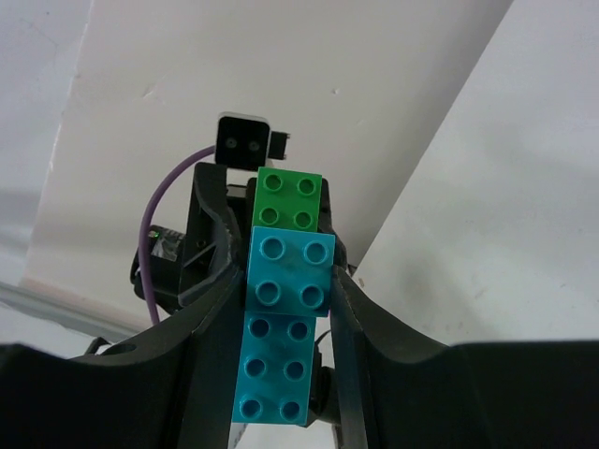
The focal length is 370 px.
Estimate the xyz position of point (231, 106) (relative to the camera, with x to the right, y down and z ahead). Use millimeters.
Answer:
(-116, -202, 615)

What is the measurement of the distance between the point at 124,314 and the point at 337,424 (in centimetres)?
52.4

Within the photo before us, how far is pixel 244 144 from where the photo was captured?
297 millimetres

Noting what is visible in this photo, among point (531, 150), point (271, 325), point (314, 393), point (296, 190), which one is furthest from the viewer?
point (314, 393)

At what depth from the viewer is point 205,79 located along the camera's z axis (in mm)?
597

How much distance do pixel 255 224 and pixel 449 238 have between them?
336mm

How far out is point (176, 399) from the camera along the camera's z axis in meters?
0.064

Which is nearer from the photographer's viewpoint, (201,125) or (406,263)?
(406,263)

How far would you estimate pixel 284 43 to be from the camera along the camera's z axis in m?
0.582

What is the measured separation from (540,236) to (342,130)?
394 mm

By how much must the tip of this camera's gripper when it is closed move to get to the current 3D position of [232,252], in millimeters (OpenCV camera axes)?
(-26, -8, 17)

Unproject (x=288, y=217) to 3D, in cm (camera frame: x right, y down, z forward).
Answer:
(-0.6, -0.4, 16.7)

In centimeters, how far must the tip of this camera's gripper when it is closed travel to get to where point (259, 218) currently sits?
3.1

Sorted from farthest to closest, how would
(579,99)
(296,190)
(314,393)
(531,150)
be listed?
1. (314,393)
2. (531,150)
3. (579,99)
4. (296,190)

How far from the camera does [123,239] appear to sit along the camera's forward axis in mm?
702

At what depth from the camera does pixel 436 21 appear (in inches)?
22.79

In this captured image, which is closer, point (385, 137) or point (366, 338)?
point (366, 338)

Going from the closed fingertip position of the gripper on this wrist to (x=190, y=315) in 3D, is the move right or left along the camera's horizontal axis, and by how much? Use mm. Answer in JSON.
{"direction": "left", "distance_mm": 23}

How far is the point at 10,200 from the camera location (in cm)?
73.7

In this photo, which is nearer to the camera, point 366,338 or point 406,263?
point 366,338

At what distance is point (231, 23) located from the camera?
0.567 metres

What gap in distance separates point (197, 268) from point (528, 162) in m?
0.331

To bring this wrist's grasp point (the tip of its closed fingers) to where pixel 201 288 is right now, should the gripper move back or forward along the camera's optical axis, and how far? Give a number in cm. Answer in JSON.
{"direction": "forward", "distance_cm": 4.8}

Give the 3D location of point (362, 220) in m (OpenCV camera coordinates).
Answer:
(0.117, -0.013, 0.709)

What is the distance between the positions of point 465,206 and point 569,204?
0.445 feet

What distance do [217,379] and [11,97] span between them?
80.5cm

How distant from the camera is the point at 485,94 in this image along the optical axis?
0.487 meters
